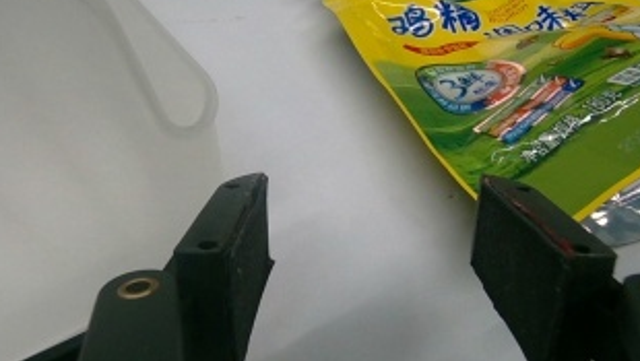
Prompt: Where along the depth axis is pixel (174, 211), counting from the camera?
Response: 155 millimetres

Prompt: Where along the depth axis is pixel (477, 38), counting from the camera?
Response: 208 millimetres

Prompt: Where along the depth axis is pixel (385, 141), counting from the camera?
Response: 170 millimetres

